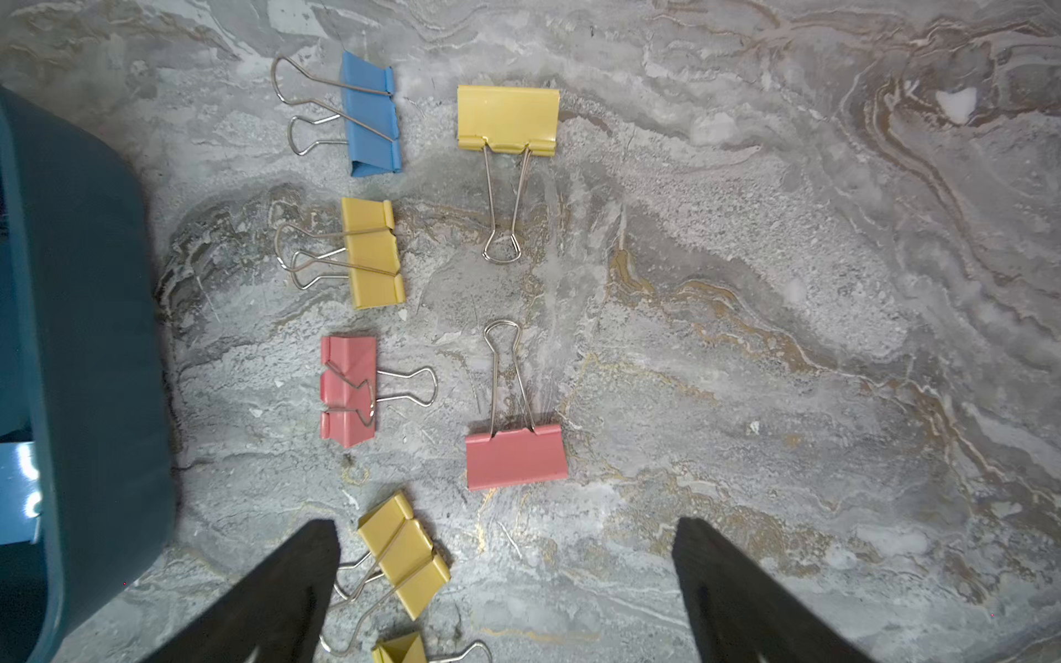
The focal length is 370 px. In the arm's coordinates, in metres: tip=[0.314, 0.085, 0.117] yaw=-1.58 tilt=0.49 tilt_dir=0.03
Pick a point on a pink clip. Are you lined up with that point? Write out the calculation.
Pink clip: pixel (517, 457)
Spot straight below the gripper: (515, 435)
Offset right in the image ~ 0.002 m
Offset up in the image ~ -0.009 m
Image right, in the arm's axes = (cos(yaw), sin(yaw)) = (cos(-1.58), sin(-1.58)) = (-0.009, -1.000)
Image up, in the arm's axes = (-sin(yaw), cos(yaw)) = (1.000, -0.009)
Move = offset right * image right + offset up * image up = 0.002 * (-0.009, -1.000) + (-0.009) * (1.000, -0.009) = (-0.009, -0.002) m
Target = tip + move = (0.314, 0.085) + (-0.009, -0.002) = (0.305, 0.083) m
Distance to move = sqrt((-0.009)**2 + (-0.002)**2) = 0.009 m
Lined up (within 0.02 m)? 0.009 < 0.02, so yes
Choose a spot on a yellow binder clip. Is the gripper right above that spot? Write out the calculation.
Yellow binder clip: pixel (370, 245)
Spot straight below the gripper: (515, 435)
Offset right in the image ~ -0.074 m
Offset up in the image ~ 0.091 m
Image right, in the arm's axes = (cos(yaw), sin(yaw)) = (cos(-1.58), sin(-1.58)) = (-0.009, -1.000)
Image up, in the arm's axes = (-sin(yaw), cos(yaw)) = (1.000, -0.009)
Move = offset right * image right + offset up * image up = -0.074 * (-0.009, -1.000) + 0.091 * (1.000, -0.009) = (0.092, 0.073) m
Target = tip + move = (0.314, 0.085) + (0.092, 0.073) = (0.406, 0.158) m
Distance to move = sqrt(0.092**2 + 0.073**2) = 0.117 m
Lined up (within 0.02 m)? 0.117 >= 0.02, so no
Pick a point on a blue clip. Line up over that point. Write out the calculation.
Blue clip: pixel (370, 114)
Spot straight below the gripper: (515, 435)
Offset right in the image ~ -0.074 m
Offset up in the image ~ 0.154 m
Image right, in the arm's axes = (cos(yaw), sin(yaw)) = (cos(-1.58), sin(-1.58)) = (-0.009, -1.000)
Image up, in the arm's axes = (-sin(yaw), cos(yaw)) = (1.000, -0.009)
Move = offset right * image right + offset up * image up = -0.074 * (-0.009, -1.000) + 0.154 * (1.000, -0.009) = (0.155, 0.073) m
Target = tip + move = (0.314, 0.085) + (0.155, 0.073) = (0.469, 0.158) m
Distance to move = sqrt(0.155**2 + 0.073**2) = 0.171 m
Lined up to begin with (within 0.02 m)? 0.171 >= 0.02, so no
